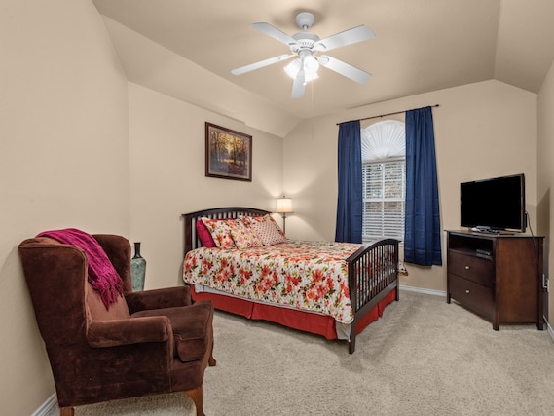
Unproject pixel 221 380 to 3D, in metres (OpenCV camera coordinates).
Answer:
(-0.37, 1.17, 2.00)

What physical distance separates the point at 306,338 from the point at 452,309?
1.85m

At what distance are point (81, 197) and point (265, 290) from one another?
66.0 inches

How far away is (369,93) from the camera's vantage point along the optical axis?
3.89 m

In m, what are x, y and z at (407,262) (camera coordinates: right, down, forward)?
(1.84, 0.76, 3.99)

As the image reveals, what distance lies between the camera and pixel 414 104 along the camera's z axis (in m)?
3.96

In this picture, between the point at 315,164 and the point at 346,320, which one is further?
the point at 315,164

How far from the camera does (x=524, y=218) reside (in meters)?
2.58

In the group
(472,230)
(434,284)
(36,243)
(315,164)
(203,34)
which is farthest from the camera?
(315,164)

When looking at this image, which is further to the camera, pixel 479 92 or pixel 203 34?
pixel 479 92

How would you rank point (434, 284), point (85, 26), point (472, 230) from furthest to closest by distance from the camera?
point (434, 284) > point (472, 230) > point (85, 26)

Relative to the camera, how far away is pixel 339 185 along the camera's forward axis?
15.1 ft

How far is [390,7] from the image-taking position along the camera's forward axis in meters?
2.22

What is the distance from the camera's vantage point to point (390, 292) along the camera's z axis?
337cm

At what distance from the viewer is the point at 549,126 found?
8.57 feet

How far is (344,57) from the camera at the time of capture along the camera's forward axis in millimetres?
2976

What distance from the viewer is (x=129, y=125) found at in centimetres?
306

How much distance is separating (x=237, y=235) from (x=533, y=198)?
344cm

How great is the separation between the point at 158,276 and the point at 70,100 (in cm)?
197

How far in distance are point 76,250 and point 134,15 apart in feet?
6.73

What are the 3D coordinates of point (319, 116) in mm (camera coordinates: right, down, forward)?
(734, -1553, 4899)

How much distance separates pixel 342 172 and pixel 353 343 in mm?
2832

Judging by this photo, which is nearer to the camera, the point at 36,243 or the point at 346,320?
the point at 36,243
